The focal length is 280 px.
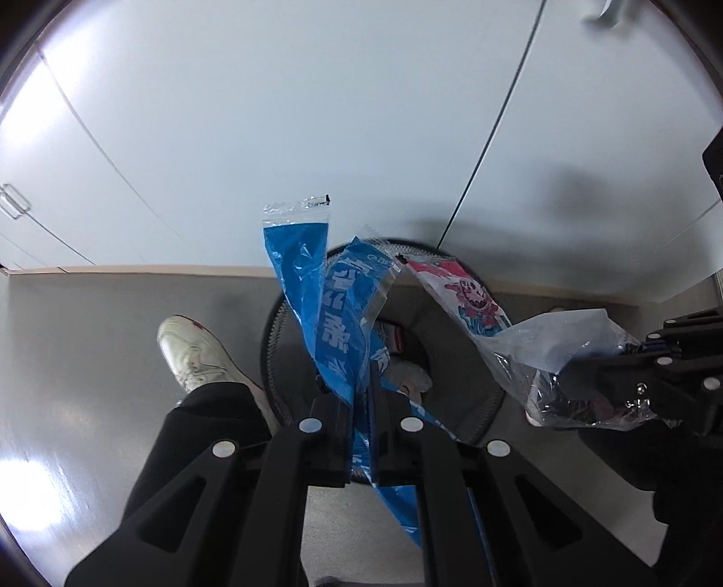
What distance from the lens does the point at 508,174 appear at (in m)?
0.259

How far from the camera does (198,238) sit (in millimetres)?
407

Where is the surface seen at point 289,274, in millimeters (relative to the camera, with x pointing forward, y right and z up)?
(138, -36, 13)

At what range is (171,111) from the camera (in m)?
0.163

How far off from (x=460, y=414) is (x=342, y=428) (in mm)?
255

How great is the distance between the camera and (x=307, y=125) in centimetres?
21.1

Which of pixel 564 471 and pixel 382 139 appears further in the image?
pixel 564 471

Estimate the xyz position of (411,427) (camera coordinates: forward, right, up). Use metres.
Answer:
(0.076, 0.015, -0.038)

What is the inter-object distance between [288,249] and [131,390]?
25.88 inches

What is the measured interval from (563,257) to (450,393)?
37.1 centimetres

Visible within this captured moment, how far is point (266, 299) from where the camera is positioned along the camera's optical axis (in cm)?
55.4

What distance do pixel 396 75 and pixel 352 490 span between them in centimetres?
63.8

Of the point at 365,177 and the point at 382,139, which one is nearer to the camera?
the point at 382,139

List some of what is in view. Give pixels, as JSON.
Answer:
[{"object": "blue wrapper", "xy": [334, 316]}, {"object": "grey floor", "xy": [91, 342]}]

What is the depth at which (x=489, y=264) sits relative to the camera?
1.675ft

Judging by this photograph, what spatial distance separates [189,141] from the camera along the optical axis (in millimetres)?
206

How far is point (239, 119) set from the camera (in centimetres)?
19.3

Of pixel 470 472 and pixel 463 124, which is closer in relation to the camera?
pixel 470 472
